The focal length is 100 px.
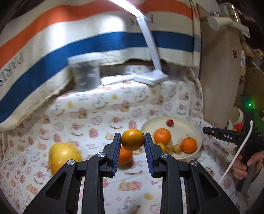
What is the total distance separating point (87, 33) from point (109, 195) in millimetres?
442

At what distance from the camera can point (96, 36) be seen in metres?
0.244

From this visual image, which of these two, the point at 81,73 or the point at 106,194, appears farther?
the point at 81,73

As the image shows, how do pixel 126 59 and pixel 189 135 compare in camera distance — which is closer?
pixel 189 135

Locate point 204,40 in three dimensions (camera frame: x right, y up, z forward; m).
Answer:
(0.328, 0.310, 0.283)

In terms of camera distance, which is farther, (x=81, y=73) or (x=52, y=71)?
(x=81, y=73)

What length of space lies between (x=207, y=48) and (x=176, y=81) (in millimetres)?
231

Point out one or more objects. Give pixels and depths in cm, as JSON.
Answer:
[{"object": "white desk lamp", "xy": [151, 77], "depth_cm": 31.3}, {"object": "orange fruit", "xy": [132, 139], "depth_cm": 10.9}, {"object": "lidded plastic tub", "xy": [86, 73], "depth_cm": 24.6}]

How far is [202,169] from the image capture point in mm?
51

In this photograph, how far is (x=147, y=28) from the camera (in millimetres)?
225

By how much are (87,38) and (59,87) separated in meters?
0.184

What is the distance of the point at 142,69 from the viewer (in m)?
0.404

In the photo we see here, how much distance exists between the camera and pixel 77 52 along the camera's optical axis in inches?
9.97

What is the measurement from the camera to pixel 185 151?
0.225 m

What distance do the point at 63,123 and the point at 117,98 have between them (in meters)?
0.189

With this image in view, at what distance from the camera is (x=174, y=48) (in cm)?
26.7

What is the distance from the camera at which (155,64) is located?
34.9cm

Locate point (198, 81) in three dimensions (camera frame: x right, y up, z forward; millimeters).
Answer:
(302, 127, 371)
